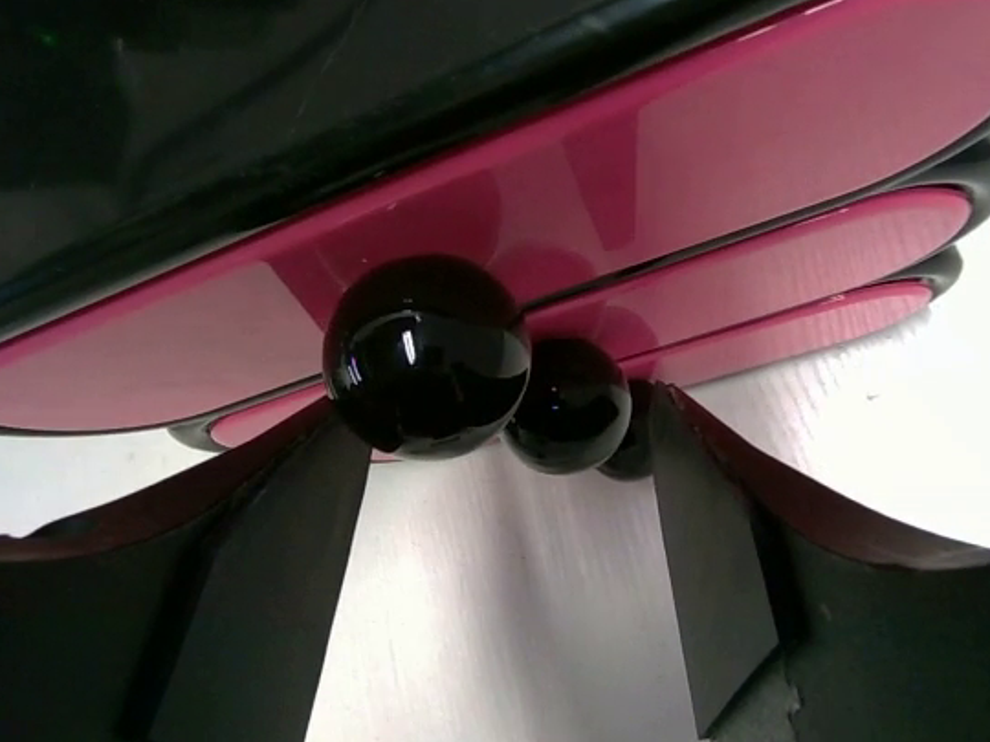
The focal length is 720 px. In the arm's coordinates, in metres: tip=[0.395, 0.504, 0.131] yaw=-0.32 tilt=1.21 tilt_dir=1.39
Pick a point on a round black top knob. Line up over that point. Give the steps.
Round black top knob: pixel (428, 354)
Spot straight below the gripper: (511, 400)
Error right in the image ≈ 0.010 m (as if seen from straight overhead; perspective puts the point's pixel left of the landing spot)
Error up in the image ≈ -0.004 m
Image right, in the arm's axes = (cos(yaw), sin(yaw)) = (cos(-0.32), sin(-0.32)) = (0.949, -0.315)
Image up, in the arm's axes = (-sin(yaw), cos(yaw)) = (0.315, 0.949)
Move = error right × image right + error up × image up = 0.010 × (0.949, -0.315) + (-0.004) × (0.315, 0.949) = (0.008, -0.007) m
Target = tip + move = (0.395, 0.504) + (0.008, -0.007) = (0.403, 0.497) m
Length of the move = √(0.008² + (-0.007)²) = 0.011 m
Lined up before moving (within 0.02 m)? 0.011 < 0.02, so yes
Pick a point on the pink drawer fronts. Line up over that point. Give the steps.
Pink drawer fronts: pixel (688, 110)
Spot straight below the gripper: (511, 400)
Error right in the image ≈ 0.048 m
Error up in the image ≈ 0.020 m
Image right, in the arm's axes = (cos(yaw), sin(yaw)) = (cos(-0.32), sin(-0.32)) = (0.949, -0.315)
Image up, in the arm's axes = (-sin(yaw), cos(yaw)) = (0.315, 0.949)
Move = error right × image right + error up × image up = 0.048 × (0.949, -0.315) + 0.020 × (0.315, 0.949) = (0.052, 0.004) m
Target = tip + move = (0.395, 0.504) + (0.052, 0.004) = (0.447, 0.508) m
Length of the move = √(0.052² + 0.004²) = 0.052 m
Lined up before moving (within 0.02 m)? 0.052 ≥ 0.02, so no
